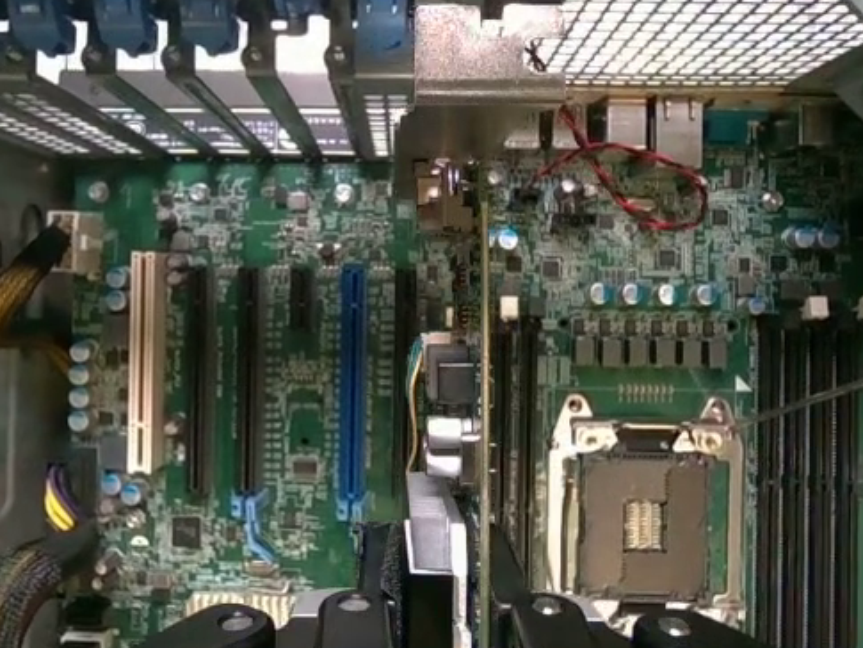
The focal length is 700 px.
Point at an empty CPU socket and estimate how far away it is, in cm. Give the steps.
Location: (639, 517)
Edge pixels: (547, 497), (745, 503)
Apparent size = sqrt((745 - 547)^2 + (503 - 497)^2) = 198 px
True size: about 7.8 cm
Distance from the camera = focal length * true size / apparent size = 700 * 7.8 / 198 = 27.6 cm
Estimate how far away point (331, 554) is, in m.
0.281
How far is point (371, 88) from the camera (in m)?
0.181
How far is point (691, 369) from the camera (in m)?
0.277
